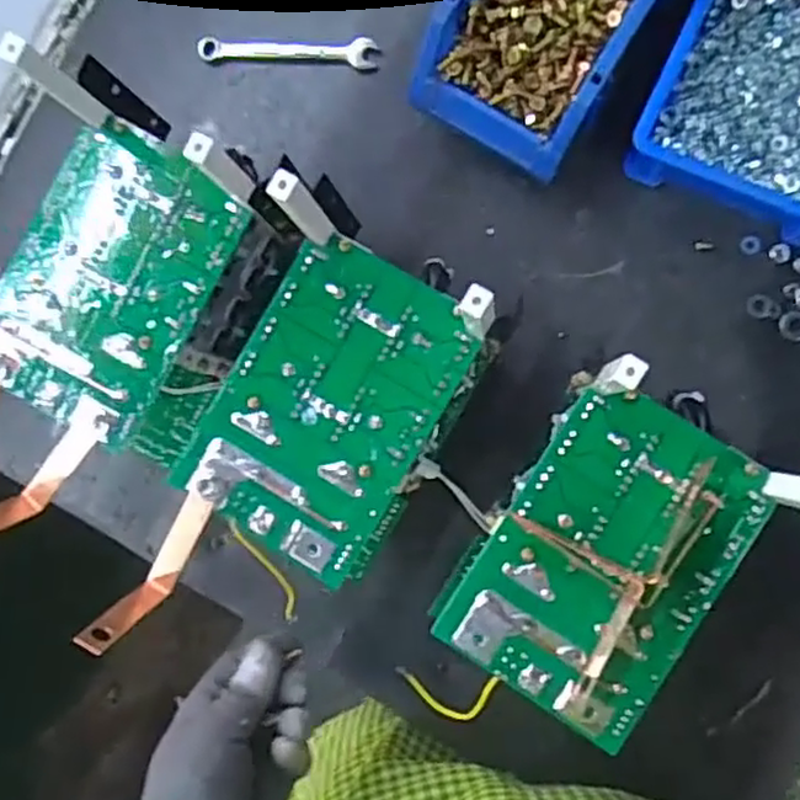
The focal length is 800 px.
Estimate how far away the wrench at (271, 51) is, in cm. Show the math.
Edge pixels: (198, 53), (381, 53)
Actual span across the view ≈ 13.2 cm
Apparent span = 381 - 198 = 183 px
Depth = focal length · actual span / apparent span = 800 · 13.2 / 183 = 57.7 cm
